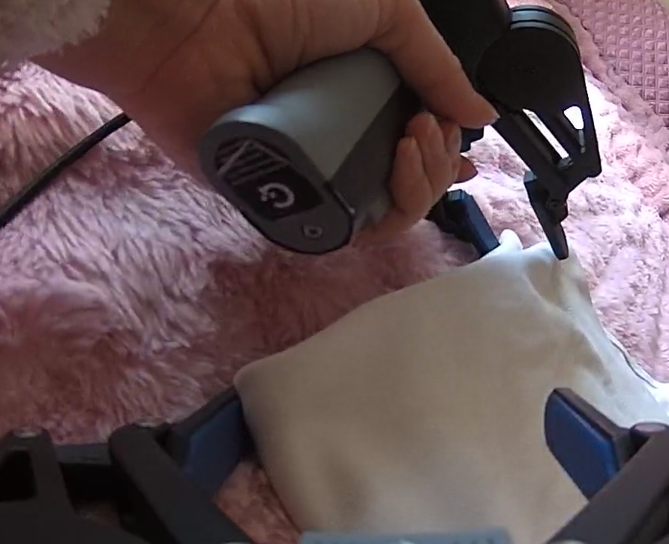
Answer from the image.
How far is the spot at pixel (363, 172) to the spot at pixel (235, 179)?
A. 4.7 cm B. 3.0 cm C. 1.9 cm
B
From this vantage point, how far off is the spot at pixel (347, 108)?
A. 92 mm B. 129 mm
B
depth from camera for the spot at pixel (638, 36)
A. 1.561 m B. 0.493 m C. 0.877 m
A
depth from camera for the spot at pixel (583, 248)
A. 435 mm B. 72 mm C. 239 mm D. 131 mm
A
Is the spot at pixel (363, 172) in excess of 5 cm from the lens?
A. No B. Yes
B
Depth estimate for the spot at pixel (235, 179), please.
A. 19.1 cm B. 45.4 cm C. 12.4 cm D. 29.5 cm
C
